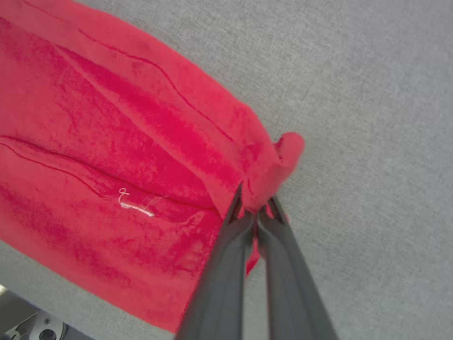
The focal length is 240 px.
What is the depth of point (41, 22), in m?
0.17
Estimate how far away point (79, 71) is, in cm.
17.6
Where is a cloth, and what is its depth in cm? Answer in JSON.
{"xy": [103, 147], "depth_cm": 17.8}
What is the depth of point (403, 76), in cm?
19.3
